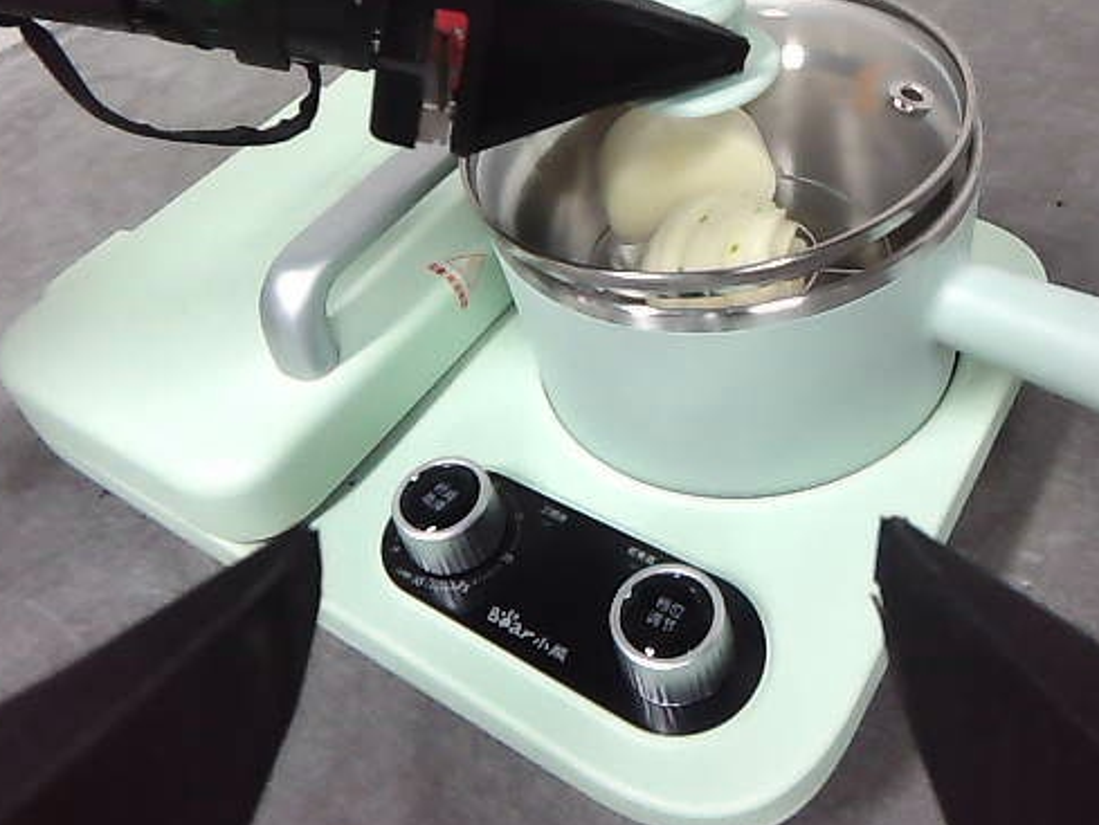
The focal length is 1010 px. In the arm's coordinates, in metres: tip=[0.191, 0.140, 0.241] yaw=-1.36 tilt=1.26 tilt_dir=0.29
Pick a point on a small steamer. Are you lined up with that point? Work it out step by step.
Small steamer: at (758, 372)
Going straight down, the gripper lands: below the image
Gap right in the image ≈ 0.023 m
Gap up in the image ≈ 0.135 m
Image right, in the arm's axes = (cos(yaw), sin(yaw)) = (cos(-1.36), sin(-1.36)) = (0.209, -0.978)
Image up, in the arm's axes = (-sin(yaw), cos(yaw)) = (0.978, 0.209)
Move = gap right * image right + gap up * image up = 0.023 * (0.209, -0.978) + 0.135 * (0.978, 0.209) = (0.137, 0.006) m
Goal = tip + move = (0.191, 0.140) + (0.137, 0.006) = (0.328, 0.146) m
Length of the move = sqrt(0.137^2 + 0.006^2) = 0.137 m
Lined up (within 0.02 m)? 0.137 >= 0.02, so no
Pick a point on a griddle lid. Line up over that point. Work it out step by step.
Griddle lid: at (196, 360)
Going straight down, the gripper lands: below the image
Gap right in the image ≈ -0.178 m
Gap up in the image ≈ 0.200 m
Image right, in the arm's axes = (cos(yaw), sin(yaw)) = (cos(-1.36), sin(-1.36)) = (0.209, -0.978)
Image up, in the arm's axes = (-sin(yaw), cos(yaw)) = (0.978, 0.209)
Move = gap right * image right + gap up * image up = -0.178 * (0.209, -0.978) + 0.200 * (0.978, 0.209) = (0.158, 0.216) m
Goal = tip + move = (0.191, 0.140) + (0.158, 0.216) = (0.349, 0.356) m
Length of the move = sqrt(0.158^2 + 0.216^2) = 0.268 m
Lined up before moving (within 0.02 m)? 0.268 >= 0.02, so no
